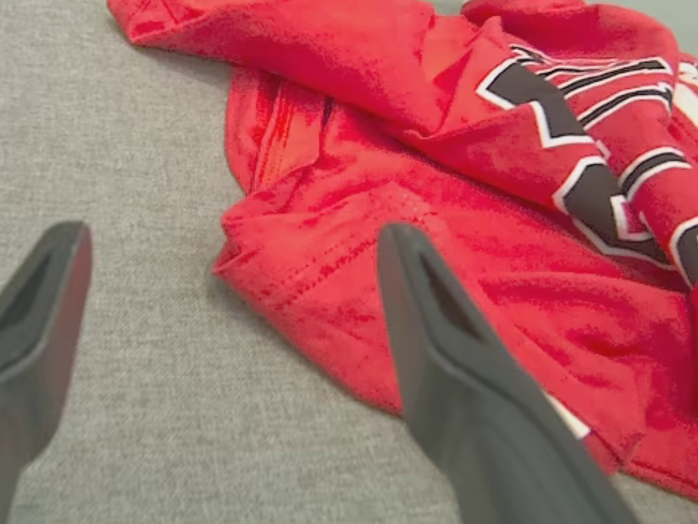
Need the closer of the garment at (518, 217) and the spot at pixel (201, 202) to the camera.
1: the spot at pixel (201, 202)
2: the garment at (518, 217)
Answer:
1
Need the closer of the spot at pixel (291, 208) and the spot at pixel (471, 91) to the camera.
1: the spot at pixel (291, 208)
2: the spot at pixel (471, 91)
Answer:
1
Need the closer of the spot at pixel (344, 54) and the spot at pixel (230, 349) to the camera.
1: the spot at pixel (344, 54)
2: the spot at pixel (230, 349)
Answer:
2
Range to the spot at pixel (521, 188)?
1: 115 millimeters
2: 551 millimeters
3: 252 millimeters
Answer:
3
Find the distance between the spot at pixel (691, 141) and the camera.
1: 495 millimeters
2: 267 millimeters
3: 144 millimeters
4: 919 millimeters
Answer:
2
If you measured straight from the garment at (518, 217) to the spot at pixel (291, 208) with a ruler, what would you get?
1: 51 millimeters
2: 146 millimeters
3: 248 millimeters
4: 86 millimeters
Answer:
4
